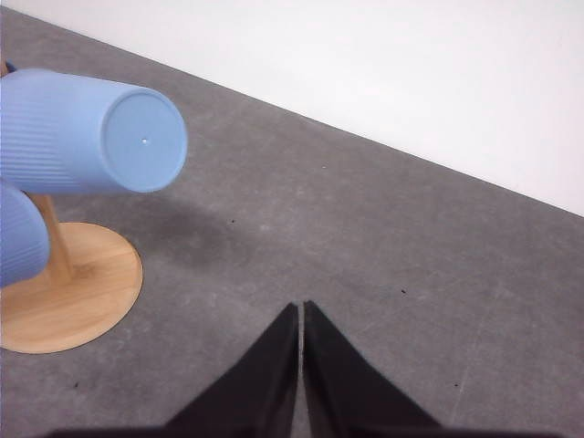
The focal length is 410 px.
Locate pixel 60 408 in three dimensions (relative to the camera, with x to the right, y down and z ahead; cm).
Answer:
(-19.7, 15.7, 34.1)

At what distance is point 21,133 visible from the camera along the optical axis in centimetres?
21.9

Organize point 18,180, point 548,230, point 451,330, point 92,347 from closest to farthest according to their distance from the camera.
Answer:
point 18,180 → point 92,347 → point 451,330 → point 548,230

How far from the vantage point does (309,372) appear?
10.2cm

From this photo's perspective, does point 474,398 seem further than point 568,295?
No

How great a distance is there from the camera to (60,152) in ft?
0.698

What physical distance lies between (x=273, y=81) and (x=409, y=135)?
24.7cm

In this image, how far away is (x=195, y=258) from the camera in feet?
1.537

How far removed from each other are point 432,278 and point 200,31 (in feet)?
1.773

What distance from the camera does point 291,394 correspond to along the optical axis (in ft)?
0.343

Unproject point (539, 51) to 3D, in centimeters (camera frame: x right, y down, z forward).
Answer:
(31.3, -21.7, 54.1)

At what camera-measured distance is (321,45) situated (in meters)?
0.638

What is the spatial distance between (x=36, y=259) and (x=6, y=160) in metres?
0.077

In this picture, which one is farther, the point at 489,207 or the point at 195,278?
the point at 489,207

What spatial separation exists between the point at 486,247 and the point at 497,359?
17.2cm

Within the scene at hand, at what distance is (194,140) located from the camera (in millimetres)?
615

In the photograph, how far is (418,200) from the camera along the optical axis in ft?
2.021

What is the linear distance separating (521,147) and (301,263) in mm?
395

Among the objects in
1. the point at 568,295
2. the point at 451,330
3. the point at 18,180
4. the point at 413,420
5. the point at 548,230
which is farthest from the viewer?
the point at 548,230

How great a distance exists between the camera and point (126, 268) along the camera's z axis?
428mm

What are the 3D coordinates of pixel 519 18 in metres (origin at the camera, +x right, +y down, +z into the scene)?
(0.279, -0.253, 0.526)

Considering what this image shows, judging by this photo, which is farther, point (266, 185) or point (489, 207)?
point (489, 207)

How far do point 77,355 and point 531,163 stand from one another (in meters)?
0.652
